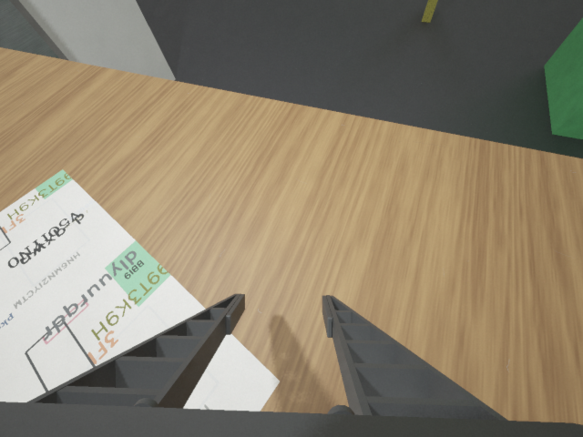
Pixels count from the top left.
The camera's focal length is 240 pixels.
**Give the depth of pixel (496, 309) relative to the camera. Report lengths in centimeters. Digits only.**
15.6

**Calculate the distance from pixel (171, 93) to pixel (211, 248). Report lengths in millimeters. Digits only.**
231

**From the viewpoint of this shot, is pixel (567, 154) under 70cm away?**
no

